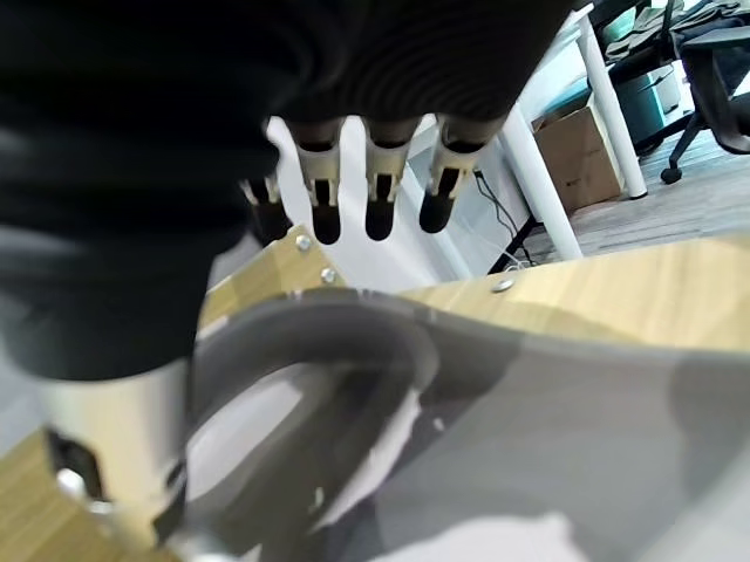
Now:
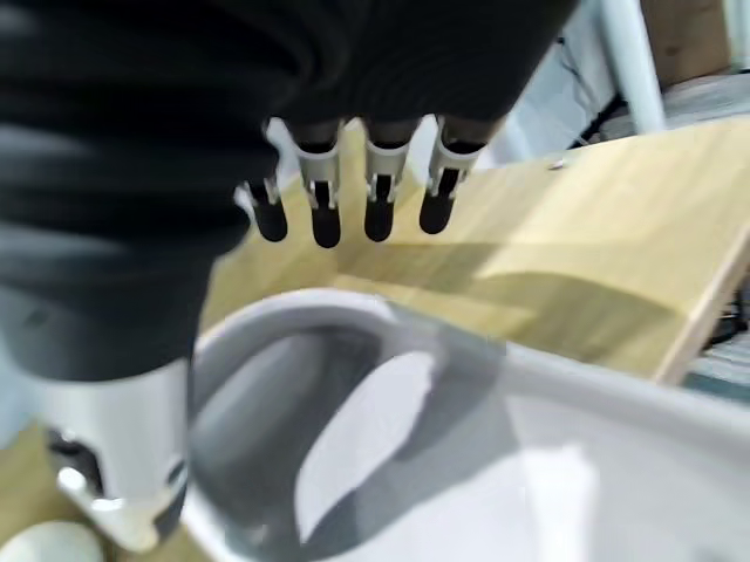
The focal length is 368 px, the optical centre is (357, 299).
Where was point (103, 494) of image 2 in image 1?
on the gripper
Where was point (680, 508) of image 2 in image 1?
out of view
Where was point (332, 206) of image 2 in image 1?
on the gripper
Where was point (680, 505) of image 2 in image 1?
out of view
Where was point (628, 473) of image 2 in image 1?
out of view
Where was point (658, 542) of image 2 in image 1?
out of view
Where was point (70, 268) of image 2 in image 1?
on the gripper
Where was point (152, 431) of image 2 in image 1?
on the gripper
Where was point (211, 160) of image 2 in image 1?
on the gripper
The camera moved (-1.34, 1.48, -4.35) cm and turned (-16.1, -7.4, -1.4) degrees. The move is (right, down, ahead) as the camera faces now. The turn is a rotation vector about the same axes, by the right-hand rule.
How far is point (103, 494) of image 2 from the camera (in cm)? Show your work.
Match in image 1: it moves with the camera, so can't triangulate
Depth ≈ 6.9 cm
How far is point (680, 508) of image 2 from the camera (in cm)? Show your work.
Match in image 1: out of view, so can't triangulate
Depth ≈ 8.1 cm
